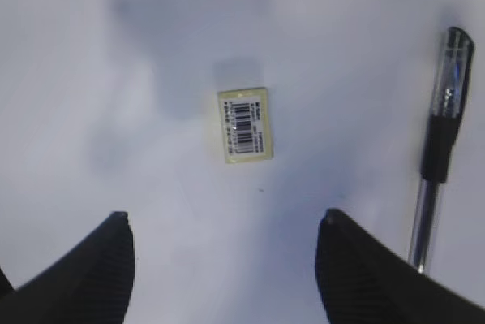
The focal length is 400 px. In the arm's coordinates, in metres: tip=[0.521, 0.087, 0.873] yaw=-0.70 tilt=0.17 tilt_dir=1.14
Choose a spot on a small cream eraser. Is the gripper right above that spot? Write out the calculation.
Small cream eraser: pixel (245, 124)
Where the gripper would land: (227, 150)
Error right in the image ≈ 0.009 m
Error up in the image ≈ 0.013 m
Image right, in the arm's axes = (cos(yaw), sin(yaw)) = (cos(-0.70), sin(-0.70)) = (0.765, -0.644)
Image up, in the arm's axes = (-sin(yaw), cos(yaw)) = (0.644, 0.765)
Move = error right × image right + error up × image up = 0.009 × (0.765, -0.644) + 0.013 × (0.644, 0.765) = (0.015, 0.004) m
Goal = tip + move = (0.521, 0.087) + (0.015, 0.004) = (0.536, 0.091) m
Length of the move = √(0.015² + 0.004²) = 0.016 m
Lined up (within 0.02 m)? 0.016 < 0.02, so yes
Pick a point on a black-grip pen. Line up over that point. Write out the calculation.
Black-grip pen: pixel (436, 154)
Where the gripper would land: (227, 150)
Error right in the image ≈ 0.097 m
Error up in the image ≈ 0.001 m
Image right, in the arm's axes = (cos(yaw), sin(yaw)) = (cos(-0.70), sin(-0.70)) = (0.765, -0.644)
Image up, in the arm's axes = (-sin(yaw), cos(yaw)) = (0.644, 0.765)
Move = error right × image right + error up × image up = 0.097 × (0.765, -0.644) + 0.001 × (0.644, 0.765) = (0.075, -0.062) m
Goal = tip + move = (0.521, 0.087) + (0.075, -0.062) = (0.596, 0.025) m
Length of the move = √(0.075² + (-0.062)²) = 0.097 m
Lined up before moving (within 0.02 m)? 0.097 ≥ 0.02, so no
